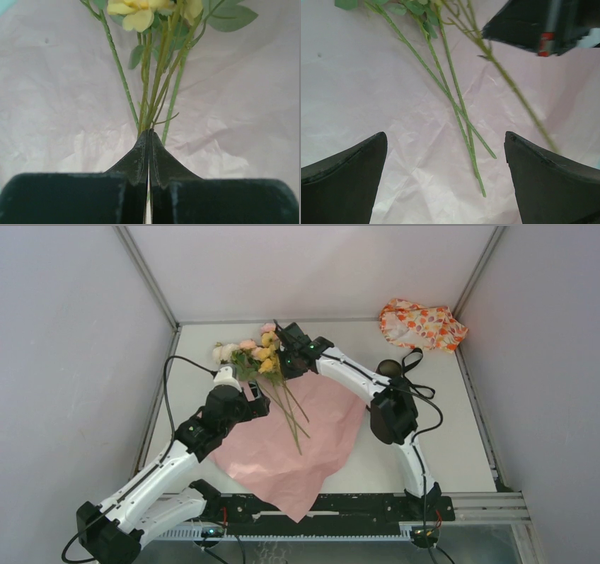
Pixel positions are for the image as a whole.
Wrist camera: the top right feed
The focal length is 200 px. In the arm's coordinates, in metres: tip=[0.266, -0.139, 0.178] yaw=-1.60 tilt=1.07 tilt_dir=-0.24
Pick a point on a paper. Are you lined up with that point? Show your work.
Paper: at (341, 93)
Where the gripper would land if lowered straight down: (406, 140)
Gap right in the image: about -0.092 m
Gap up in the image: about 0.065 m
Image right, in the arm's axes = (cos(yaw), sin(yaw)) = (cos(-1.60), sin(-1.60)) = (-0.029, -1.000)
Image up, in the arm's axes = (-sin(yaw), cos(yaw)) = (1.000, -0.029)
Move = gap right * image right + gap up * image up = -0.092 * (-0.029, -1.000) + 0.065 * (1.000, -0.029) = (0.068, 0.090) m
Target = tip + move = (0.266, -0.139) + (0.068, 0.090) = (0.334, -0.049) m
Distance to move = sqrt(0.068^2 + 0.090^2) = 0.113 m
Lined up (within 0.02 m)? 0.113 >= 0.02, so no
